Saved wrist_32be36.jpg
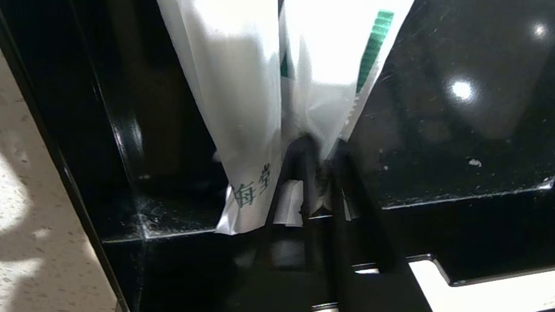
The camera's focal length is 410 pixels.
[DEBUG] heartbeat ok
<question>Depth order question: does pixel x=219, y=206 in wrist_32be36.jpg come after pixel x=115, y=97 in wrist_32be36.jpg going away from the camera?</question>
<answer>yes</answer>
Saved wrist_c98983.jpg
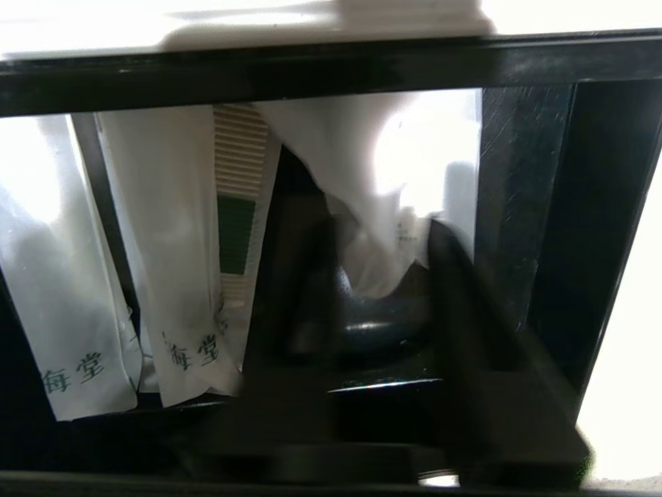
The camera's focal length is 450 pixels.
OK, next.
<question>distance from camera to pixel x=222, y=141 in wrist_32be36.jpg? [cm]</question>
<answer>14.3 centimetres</answer>
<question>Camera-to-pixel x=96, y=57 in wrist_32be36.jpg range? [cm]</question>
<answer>13.1 centimetres</answer>
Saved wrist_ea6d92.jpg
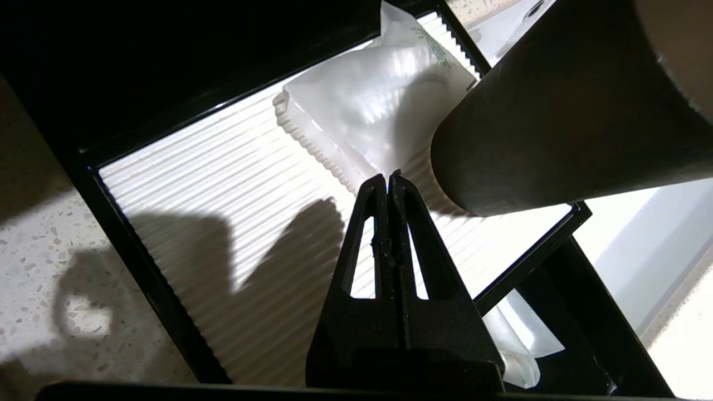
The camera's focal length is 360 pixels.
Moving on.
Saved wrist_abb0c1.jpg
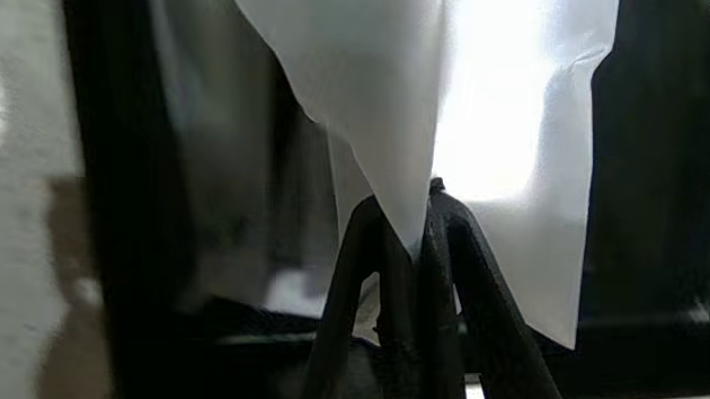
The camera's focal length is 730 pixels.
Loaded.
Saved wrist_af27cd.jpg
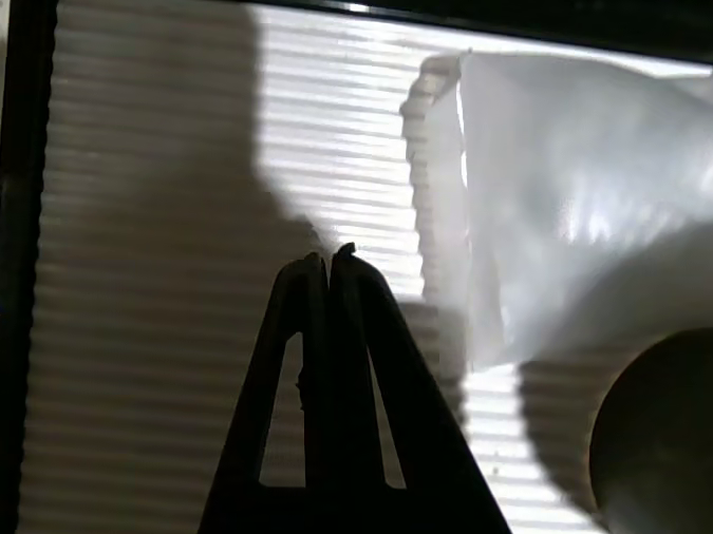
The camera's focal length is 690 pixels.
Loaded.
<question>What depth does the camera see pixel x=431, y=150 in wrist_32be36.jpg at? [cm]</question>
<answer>17.6 centimetres</answer>
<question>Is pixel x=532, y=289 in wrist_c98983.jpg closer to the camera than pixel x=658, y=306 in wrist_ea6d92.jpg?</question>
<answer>yes</answer>
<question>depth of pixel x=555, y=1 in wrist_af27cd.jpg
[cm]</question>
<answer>16.2 centimetres</answer>
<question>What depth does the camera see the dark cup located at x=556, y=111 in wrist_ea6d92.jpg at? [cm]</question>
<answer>10.8 centimetres</answer>
